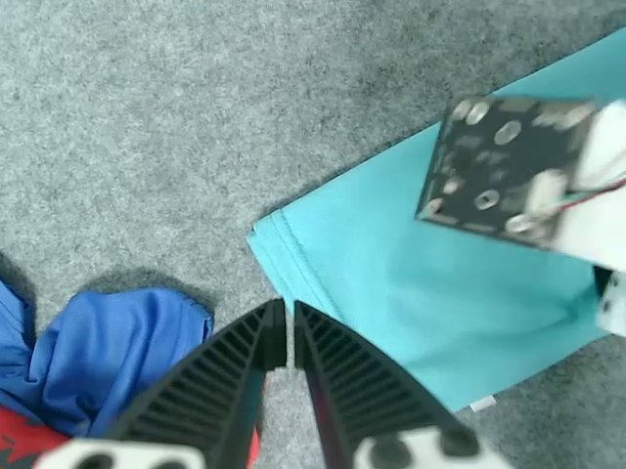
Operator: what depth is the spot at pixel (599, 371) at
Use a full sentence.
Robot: From where the picture was taken, the spot at pixel (599, 371) is about 241 millimeters away.
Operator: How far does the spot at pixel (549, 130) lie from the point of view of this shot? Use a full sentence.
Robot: The range from the camera to the spot at pixel (549, 130) is 107 millimeters.
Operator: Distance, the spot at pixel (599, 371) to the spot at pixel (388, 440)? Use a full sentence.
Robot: Measured in 3D, the distance from the spot at pixel (599, 371) to the spot at pixel (388, 440) is 224 millimeters.
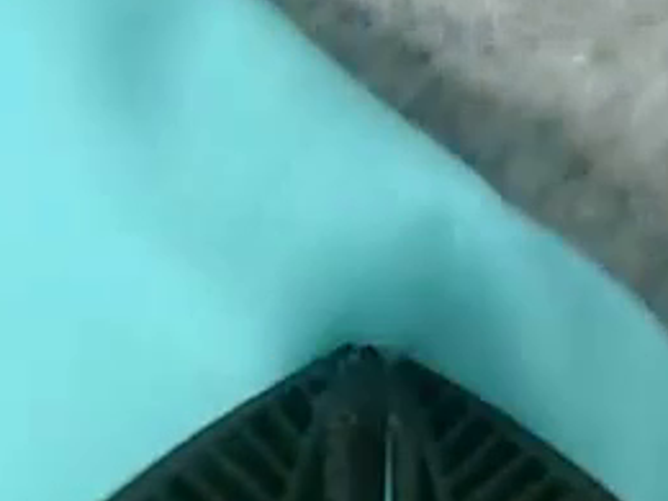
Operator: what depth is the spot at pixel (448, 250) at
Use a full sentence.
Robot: From where the picture was taken, the spot at pixel (448, 250) is about 123 millimeters away.
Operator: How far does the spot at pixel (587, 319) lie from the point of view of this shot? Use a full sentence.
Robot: The range from the camera to the spot at pixel (587, 319) is 125 millimeters.
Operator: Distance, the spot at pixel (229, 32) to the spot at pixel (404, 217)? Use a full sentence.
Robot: Measured in 3D, the distance from the spot at pixel (229, 32) to the spot at pixel (404, 217) is 26 millimeters.
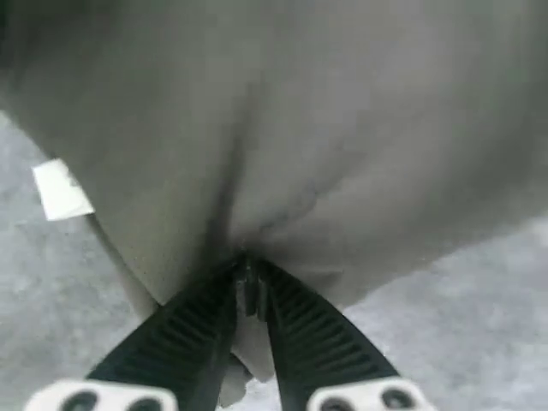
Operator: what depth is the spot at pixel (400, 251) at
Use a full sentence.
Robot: From where the picture was taken, the spot at pixel (400, 251) is about 134 millimeters away.
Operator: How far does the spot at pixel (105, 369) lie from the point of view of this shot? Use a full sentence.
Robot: The range from the camera to the spot at pixel (105, 369) is 80 millimeters.
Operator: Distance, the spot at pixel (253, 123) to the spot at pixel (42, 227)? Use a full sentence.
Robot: Measured in 3D, the distance from the spot at pixel (253, 123) to the spot at pixel (42, 227) is 86 millimeters.
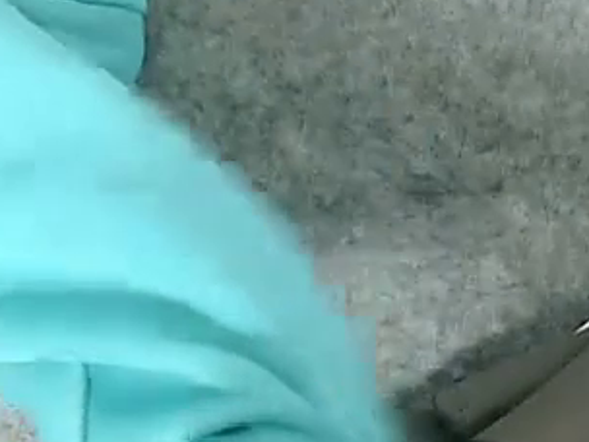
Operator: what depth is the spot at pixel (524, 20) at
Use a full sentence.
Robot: From where the picture was taken, the spot at pixel (524, 20) is about 212 millimeters away.
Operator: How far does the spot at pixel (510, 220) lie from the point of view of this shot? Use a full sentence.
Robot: The range from the camera to the spot at pixel (510, 220) is 221 millimeters.
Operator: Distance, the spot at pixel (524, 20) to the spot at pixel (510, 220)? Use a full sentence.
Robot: Measured in 3D, the distance from the spot at pixel (524, 20) to the spot at pixel (510, 220) is 49 millimeters.
